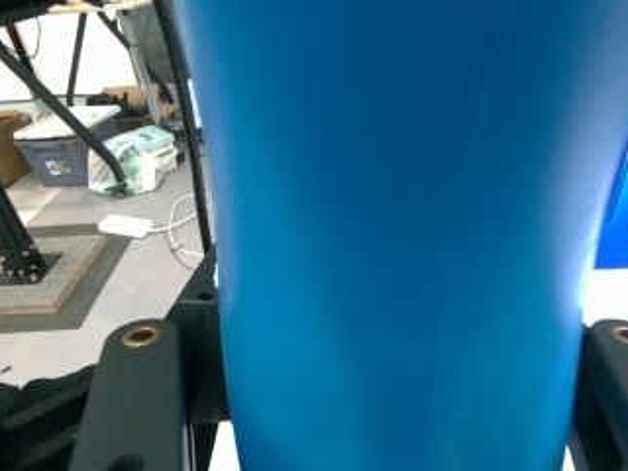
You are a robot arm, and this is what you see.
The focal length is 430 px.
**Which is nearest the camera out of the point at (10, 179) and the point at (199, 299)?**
The point at (199, 299)

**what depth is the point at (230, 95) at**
4.7 cm

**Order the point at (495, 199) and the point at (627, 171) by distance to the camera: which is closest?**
The point at (495, 199)

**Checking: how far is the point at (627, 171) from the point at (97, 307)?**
144.5 cm

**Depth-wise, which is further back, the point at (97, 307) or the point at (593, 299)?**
The point at (97, 307)

